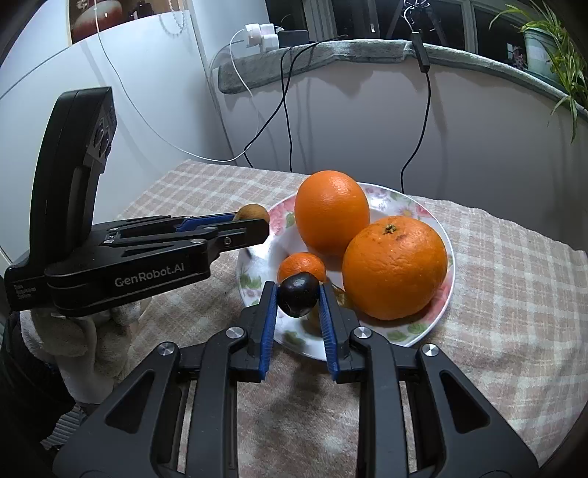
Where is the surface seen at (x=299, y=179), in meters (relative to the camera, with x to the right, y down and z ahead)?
(0.006, -0.076, 0.324)

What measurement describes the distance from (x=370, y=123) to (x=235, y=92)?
1.054 ft

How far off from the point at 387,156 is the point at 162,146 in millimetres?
486

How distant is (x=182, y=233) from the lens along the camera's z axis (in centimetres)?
10.8

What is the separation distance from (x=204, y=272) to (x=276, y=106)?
45.3cm

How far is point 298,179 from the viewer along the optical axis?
12.77 inches

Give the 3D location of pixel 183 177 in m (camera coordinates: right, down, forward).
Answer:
(-0.227, -0.112, 0.412)

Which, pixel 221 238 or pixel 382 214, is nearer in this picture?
pixel 221 238

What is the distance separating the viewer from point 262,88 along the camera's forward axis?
42.2 centimetres

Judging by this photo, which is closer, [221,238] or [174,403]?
[174,403]

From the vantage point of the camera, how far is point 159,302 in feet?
0.66

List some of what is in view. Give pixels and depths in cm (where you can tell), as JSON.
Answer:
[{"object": "small orange", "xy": [301, 266]}, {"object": "dark fruit", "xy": [298, 294], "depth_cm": 11.0}]

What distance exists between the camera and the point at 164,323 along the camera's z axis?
182mm

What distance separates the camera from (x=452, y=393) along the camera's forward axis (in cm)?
4.5

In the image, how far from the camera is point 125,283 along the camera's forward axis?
70mm

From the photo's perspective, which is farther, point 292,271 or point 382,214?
point 382,214

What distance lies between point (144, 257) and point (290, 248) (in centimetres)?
15.0

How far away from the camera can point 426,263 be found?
0.11 meters
